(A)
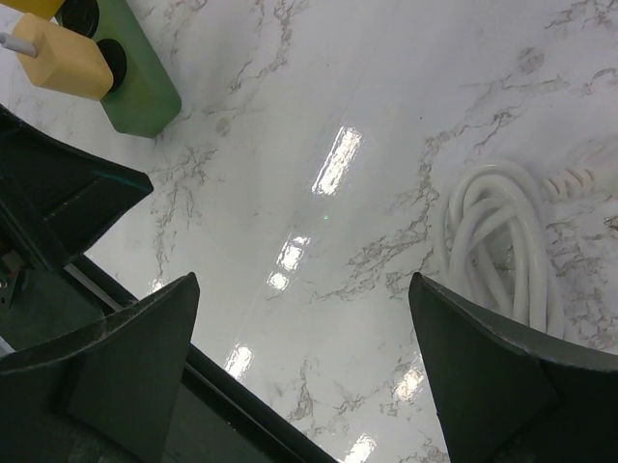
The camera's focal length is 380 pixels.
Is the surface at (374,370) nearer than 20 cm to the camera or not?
no
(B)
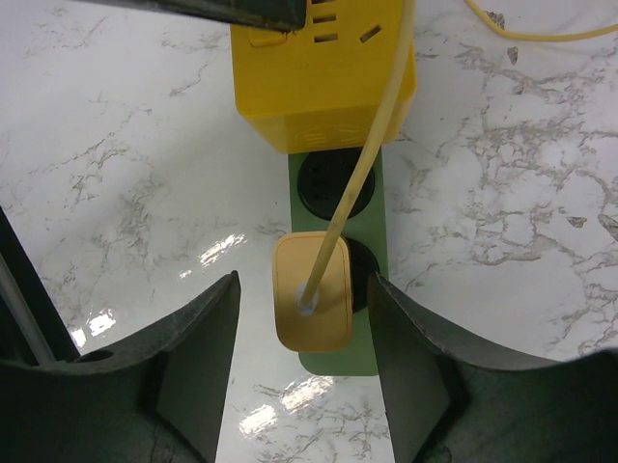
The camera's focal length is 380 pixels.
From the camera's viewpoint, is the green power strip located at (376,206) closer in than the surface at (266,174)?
yes
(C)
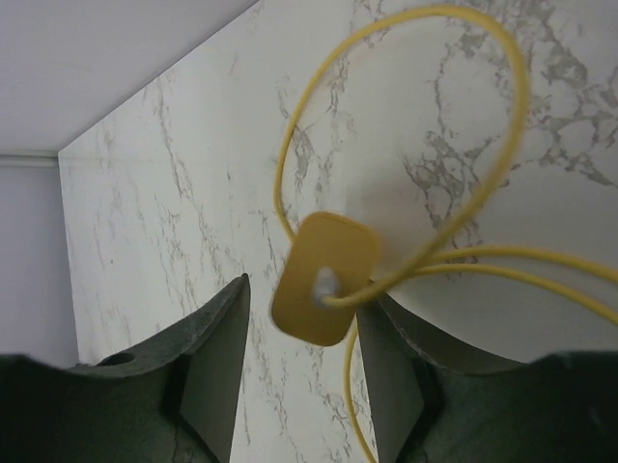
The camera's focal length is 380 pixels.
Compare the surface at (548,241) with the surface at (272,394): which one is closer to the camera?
the surface at (548,241)
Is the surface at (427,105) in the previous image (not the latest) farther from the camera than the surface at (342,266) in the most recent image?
yes
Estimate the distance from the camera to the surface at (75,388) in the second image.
about 4.6 cm
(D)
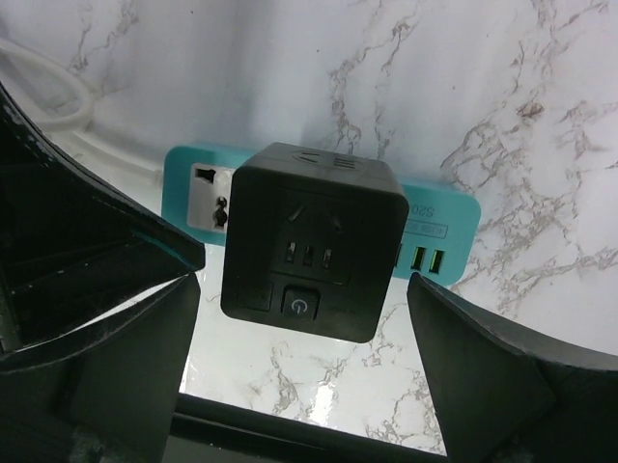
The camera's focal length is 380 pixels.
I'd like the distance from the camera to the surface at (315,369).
about 24.9 cm
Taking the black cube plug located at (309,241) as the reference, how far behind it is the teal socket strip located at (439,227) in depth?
about 5.8 cm
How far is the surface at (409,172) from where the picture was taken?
about 21.0 cm
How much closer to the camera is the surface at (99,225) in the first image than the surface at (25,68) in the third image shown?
7.8 cm
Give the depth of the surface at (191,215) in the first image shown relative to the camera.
about 29.5 cm
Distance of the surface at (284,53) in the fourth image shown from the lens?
about 19.8 cm
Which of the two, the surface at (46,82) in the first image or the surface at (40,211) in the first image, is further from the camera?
the surface at (46,82) in the first image
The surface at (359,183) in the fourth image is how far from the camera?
about 12.4 cm
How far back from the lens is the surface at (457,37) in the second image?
about 19.9 cm
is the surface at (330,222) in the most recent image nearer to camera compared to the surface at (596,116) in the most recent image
yes
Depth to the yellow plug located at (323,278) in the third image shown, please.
about 12.9 cm
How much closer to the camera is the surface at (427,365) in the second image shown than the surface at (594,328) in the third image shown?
3.1 cm
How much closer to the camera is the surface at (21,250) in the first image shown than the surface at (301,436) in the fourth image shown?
9.6 cm
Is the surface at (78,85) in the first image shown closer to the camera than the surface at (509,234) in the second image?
no
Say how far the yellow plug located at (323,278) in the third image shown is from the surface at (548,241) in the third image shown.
about 7.0 cm
